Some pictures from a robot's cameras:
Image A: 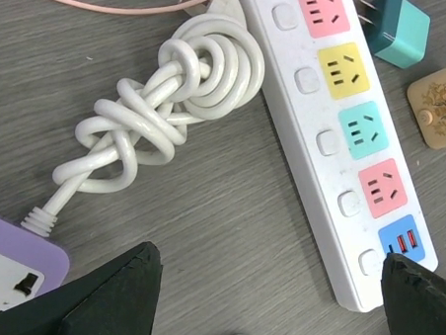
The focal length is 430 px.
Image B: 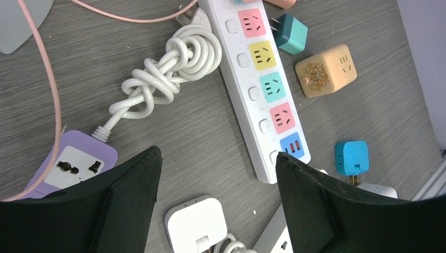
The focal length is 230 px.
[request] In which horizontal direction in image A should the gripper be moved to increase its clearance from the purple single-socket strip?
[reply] right
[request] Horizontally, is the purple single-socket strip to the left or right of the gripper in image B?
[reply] left
